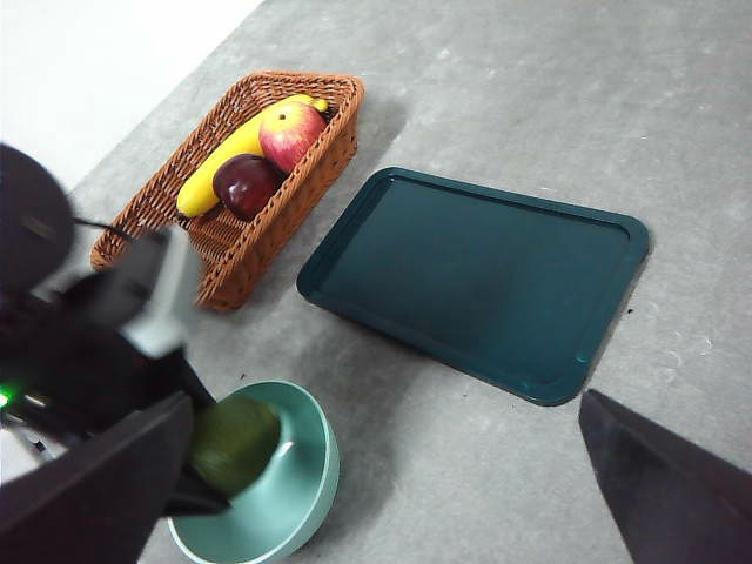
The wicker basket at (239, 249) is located 14.1 in from the end effector's fingertips.
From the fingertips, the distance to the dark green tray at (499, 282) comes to 11.9 in.
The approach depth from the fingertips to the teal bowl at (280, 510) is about 7.0 in.
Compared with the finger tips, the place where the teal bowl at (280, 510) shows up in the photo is lower.
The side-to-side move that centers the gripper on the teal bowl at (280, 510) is 2.8 in left.
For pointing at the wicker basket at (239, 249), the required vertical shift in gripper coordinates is down.
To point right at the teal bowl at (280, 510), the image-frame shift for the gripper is down.
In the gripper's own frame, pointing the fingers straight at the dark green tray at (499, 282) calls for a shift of 3.5 in right and 3.1 in down.
